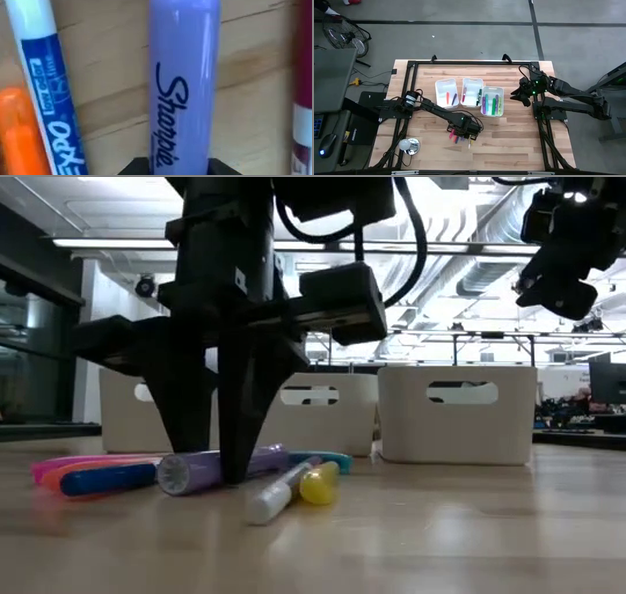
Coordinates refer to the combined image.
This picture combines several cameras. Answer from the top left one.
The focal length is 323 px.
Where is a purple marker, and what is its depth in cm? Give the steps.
Position in the image: (181, 87)
Endpoints: (149, 106), (213, 107)
Size in the image = √((213 − 149)² + (107 − 106)²) = 64 px
Physical size ≈ 1.6 cm
Distance from the camera = focal length × physical size ÷ size in the image = 323 × 1.6 ÷ 64 = 8.1 cm
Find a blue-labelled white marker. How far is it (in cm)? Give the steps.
Position in the image: (45, 87)
Endpoints: (26, 78), (66, 68)
Size in the image = √((66 − 26)² + (78 − 68)²) = 41 px
Physical size ≈ 1.1 cm
Distance from the camera = focal length × physical size ÷ size in the image = 323 × 1.1 ÷ 41 = 8.7 cm
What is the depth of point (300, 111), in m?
0.102
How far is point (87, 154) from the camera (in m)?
0.109
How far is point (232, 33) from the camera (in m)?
0.096
